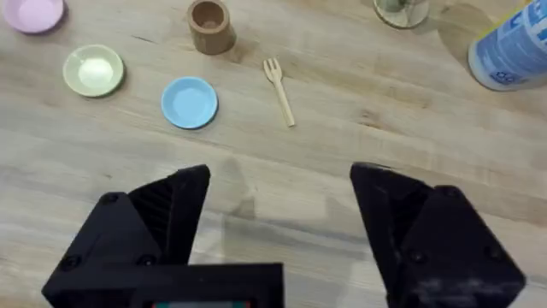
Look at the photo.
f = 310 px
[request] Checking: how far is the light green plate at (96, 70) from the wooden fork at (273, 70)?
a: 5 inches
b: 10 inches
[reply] b
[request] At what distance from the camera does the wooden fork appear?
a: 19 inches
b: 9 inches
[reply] a
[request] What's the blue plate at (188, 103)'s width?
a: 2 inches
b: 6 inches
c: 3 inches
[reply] c
